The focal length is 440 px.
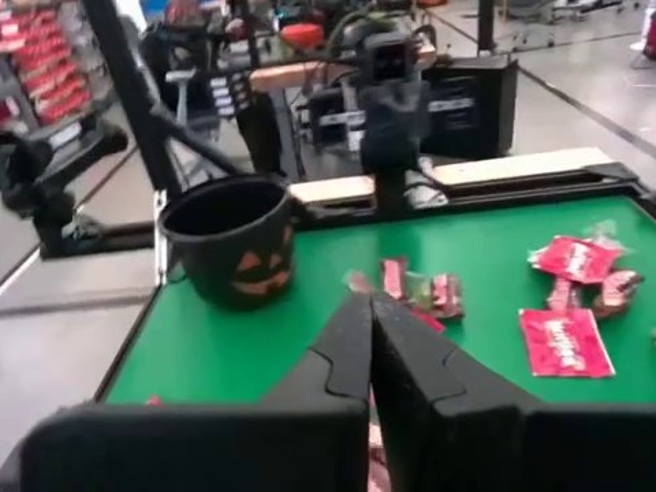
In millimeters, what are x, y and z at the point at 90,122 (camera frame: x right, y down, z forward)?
(-488, -254, 903)

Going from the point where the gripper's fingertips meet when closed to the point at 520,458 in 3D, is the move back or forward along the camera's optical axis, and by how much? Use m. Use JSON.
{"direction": "back", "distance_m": 0.069}

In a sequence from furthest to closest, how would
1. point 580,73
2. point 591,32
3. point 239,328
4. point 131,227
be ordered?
point 591,32 > point 580,73 > point 131,227 > point 239,328

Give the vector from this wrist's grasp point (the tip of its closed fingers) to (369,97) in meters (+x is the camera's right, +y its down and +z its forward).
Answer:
(0.036, -0.180, 0.377)

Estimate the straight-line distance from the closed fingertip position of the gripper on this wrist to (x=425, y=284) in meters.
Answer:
0.456

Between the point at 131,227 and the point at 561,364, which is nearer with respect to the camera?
the point at 561,364

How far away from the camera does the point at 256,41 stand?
2.010 meters

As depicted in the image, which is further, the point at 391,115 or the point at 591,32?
the point at 591,32

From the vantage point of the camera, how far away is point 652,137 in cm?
267.5

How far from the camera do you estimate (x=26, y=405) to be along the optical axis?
5.333ft

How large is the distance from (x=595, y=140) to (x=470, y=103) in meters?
2.756

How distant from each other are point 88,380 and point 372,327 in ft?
6.272

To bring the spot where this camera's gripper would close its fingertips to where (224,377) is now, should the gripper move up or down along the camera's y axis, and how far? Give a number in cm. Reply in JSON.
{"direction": "down", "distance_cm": 13.2}

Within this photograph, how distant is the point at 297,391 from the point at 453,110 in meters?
0.517

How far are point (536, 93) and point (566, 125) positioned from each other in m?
0.722

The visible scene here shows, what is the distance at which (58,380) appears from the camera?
67.02 inches

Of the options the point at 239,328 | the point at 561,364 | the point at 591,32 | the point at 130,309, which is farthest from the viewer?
the point at 591,32

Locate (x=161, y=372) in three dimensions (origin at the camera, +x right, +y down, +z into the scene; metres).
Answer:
(-0.197, 0.150, 0.524)

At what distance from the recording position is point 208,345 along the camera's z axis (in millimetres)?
553

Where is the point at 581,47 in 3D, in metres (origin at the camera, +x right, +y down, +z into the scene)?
(2.573, -2.017, 4.497)

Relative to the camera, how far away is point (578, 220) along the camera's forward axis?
650 millimetres

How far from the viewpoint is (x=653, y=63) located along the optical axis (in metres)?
3.732

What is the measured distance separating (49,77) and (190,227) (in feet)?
13.915

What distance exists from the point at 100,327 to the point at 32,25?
3.222 m

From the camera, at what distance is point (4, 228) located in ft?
9.597

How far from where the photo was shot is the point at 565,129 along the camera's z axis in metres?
2.961

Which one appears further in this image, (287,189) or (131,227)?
(131,227)
